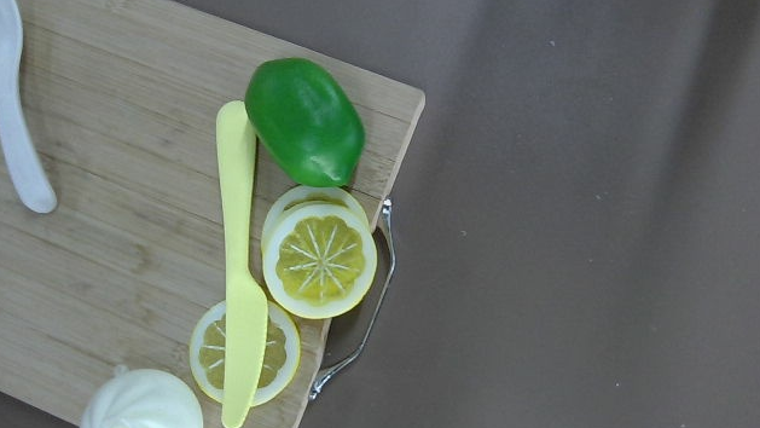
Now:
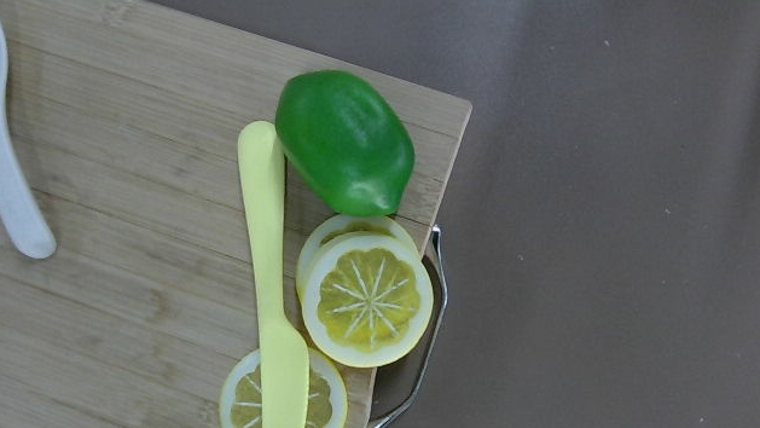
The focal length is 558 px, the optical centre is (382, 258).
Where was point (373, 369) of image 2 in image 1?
[325, 322]
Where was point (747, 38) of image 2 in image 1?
[681, 42]
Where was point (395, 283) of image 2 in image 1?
[345, 247]
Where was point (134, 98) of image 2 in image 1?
[130, 77]
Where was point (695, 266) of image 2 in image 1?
[619, 247]
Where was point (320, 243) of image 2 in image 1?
[283, 210]
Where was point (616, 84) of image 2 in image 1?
[559, 80]
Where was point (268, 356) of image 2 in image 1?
[232, 306]
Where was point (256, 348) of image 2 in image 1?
[223, 299]
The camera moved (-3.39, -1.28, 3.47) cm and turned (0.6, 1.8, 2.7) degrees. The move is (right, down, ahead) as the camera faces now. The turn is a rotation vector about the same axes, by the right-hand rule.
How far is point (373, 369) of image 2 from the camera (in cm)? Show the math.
Same point in image 1: (325, 322)
Lens distortion: small
Corrected for the turn = (325, 322) rotated by (-0.6, -1.8, -2.7) degrees = (310, 331)
Shift in x = 310 - 373 = -63 px
Pixels from centre = 310 - 382 = -72 px
Depth = (focal length * move right - pixels from centre * move ahead) / shift = (558 * (-3.39) - (-72) * 3.47) / (-63) = (-1891.62 - (-249.84)) / (-63) = -1641.78 / (-63) = 26.1 cm
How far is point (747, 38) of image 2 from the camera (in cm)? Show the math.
Same point in image 1: (681, 42)
Lens distortion: small
Corrected for the turn = (681, 42) rotated by (-0.6, -1.8, -2.7) degrees = (648, 39)
Shift in x = 648 - 747 = -99 px
Pixels from centre = 648 - 382 = 266 px
Depth = (focal length * move right - pixels from centre * move ahead) / shift = (558 * (-3.39) - 266 * 3.47) / (-99) = (-1891.62 - 923.02) / (-99) = -2814.64 / (-99) = 28.4 cm
